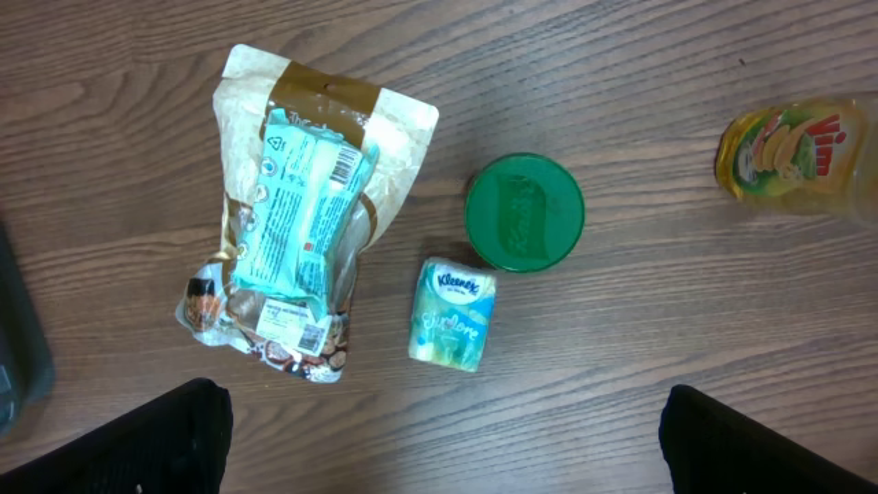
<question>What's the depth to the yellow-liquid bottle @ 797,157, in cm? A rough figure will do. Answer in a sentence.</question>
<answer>Seen from the camera, the yellow-liquid bottle @ 797,157 lies at a depth of 23 centimeters.</answer>
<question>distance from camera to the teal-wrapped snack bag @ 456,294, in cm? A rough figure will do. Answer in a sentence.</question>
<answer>The camera is separated from the teal-wrapped snack bag @ 456,294 by 31 centimeters.</answer>
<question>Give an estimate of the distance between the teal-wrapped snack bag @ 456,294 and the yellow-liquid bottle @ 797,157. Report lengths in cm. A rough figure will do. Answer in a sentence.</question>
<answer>The direct distance between the teal-wrapped snack bag @ 456,294 and the yellow-liquid bottle @ 797,157 works out to 21 centimeters.</answer>
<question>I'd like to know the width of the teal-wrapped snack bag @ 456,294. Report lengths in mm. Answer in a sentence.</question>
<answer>The teal-wrapped snack bag @ 456,294 has a width of 54 millimeters.</answer>
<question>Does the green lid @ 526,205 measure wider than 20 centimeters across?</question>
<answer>no</answer>
